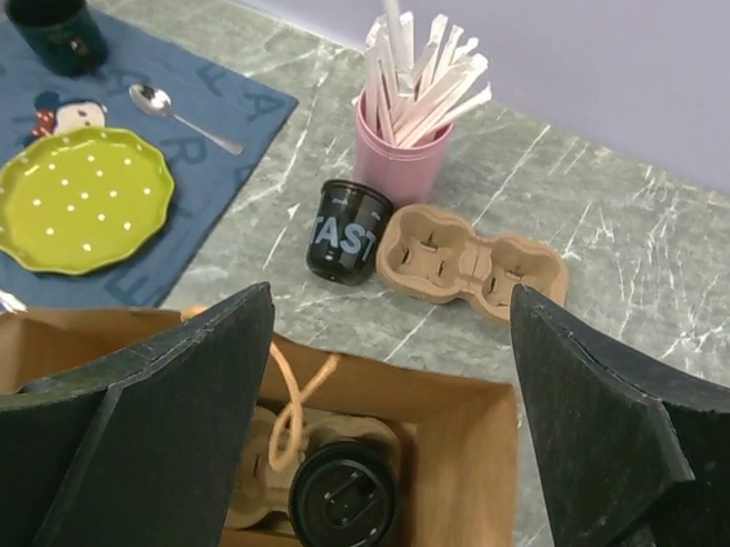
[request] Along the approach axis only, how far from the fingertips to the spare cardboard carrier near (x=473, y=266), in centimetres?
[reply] About 25.6 cm.
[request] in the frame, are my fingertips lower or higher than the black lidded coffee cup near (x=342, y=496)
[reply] Higher.
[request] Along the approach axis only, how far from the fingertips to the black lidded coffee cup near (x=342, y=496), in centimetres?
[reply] About 1.5 cm.
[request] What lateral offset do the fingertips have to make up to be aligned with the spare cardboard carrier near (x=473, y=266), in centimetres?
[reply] 7.8 cm to the right.
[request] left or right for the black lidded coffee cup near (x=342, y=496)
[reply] Left.
